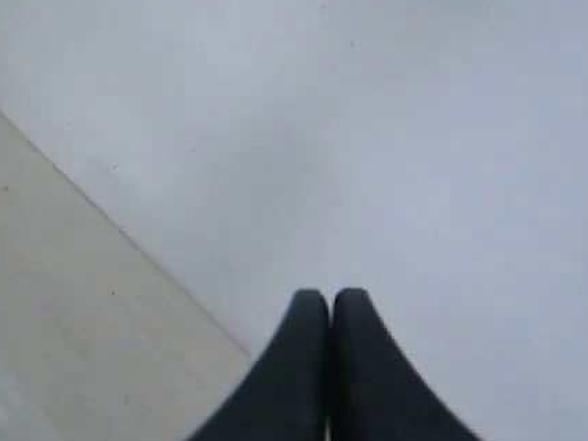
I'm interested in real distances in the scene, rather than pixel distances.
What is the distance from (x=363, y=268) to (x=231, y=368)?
145 mm

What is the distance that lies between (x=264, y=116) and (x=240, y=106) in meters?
0.020

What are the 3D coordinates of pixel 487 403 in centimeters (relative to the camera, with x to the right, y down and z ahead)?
(14.3, 13.4, 50.9)

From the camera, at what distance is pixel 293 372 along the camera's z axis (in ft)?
0.296

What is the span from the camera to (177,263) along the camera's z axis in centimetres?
58.2

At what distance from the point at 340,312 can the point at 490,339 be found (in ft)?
1.324

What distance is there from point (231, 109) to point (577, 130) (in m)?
0.239

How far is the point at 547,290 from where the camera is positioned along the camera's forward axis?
0.448 m

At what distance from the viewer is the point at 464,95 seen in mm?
415

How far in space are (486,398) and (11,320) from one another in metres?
0.340

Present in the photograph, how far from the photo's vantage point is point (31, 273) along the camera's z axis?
0.526 meters

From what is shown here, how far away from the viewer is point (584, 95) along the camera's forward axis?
38.3cm

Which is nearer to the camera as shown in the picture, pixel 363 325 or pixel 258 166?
pixel 363 325

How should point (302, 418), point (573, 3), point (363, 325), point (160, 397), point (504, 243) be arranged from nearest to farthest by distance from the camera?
point (302, 418), point (363, 325), point (573, 3), point (504, 243), point (160, 397)

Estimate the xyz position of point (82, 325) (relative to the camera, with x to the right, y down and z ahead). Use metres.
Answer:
(-0.153, 0.076, 0.519)

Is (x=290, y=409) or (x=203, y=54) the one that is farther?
(x=203, y=54)

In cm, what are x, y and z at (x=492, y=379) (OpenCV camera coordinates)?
(14.3, 11.5, 49.8)

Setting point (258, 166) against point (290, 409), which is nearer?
point (290, 409)

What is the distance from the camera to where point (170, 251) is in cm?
58.0

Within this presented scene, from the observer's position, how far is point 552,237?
0.430 m

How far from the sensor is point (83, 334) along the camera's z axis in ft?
1.691

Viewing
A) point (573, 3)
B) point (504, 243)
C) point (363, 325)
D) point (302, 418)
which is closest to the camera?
point (302, 418)

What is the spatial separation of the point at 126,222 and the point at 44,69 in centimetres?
14.0
